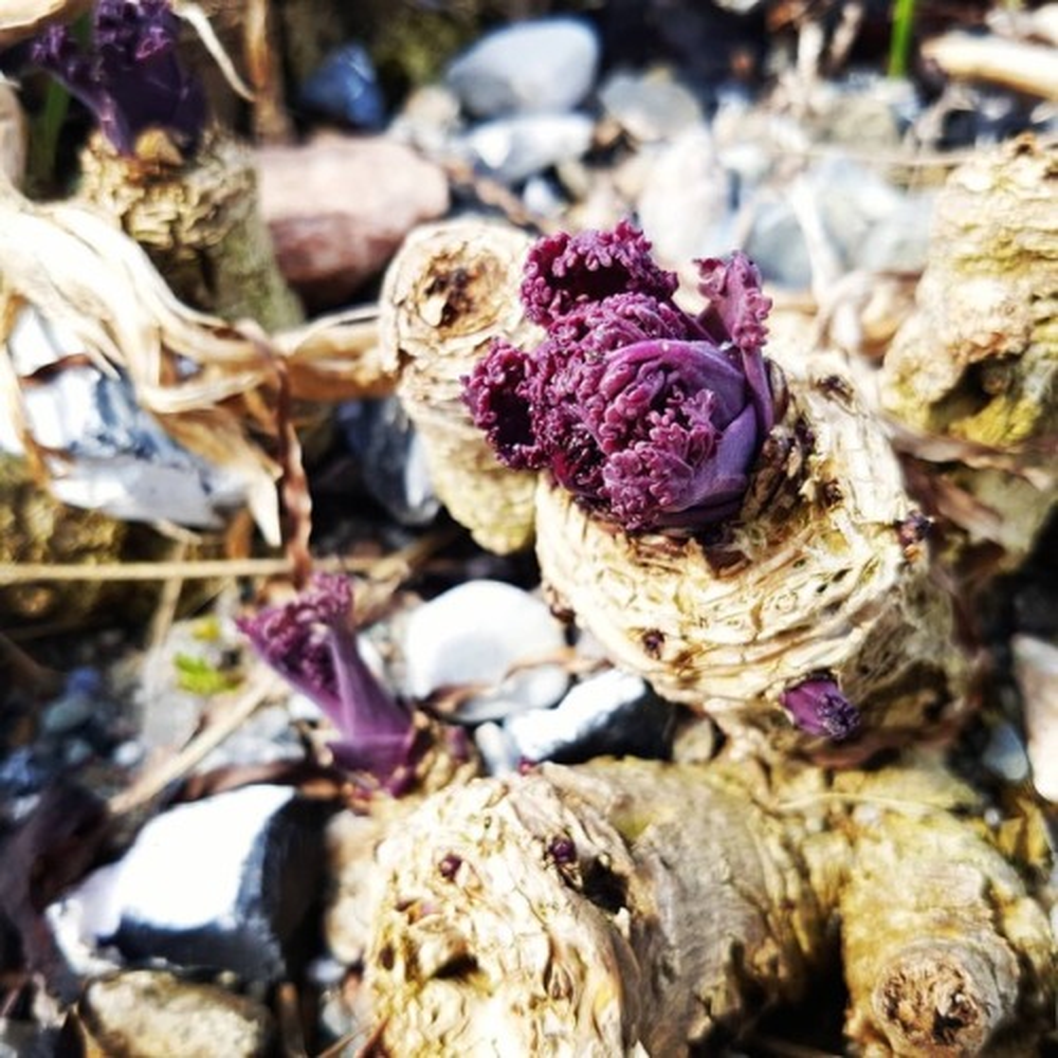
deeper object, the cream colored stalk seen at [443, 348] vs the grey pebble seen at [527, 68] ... The grey pebble
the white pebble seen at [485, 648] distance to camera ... 278 mm
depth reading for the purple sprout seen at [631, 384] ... 206 mm
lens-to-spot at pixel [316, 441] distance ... 302 mm
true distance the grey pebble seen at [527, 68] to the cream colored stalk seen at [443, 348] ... 120 mm
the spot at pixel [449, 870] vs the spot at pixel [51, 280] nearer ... The spot at pixel [449, 870]
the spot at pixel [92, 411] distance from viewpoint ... 281 mm
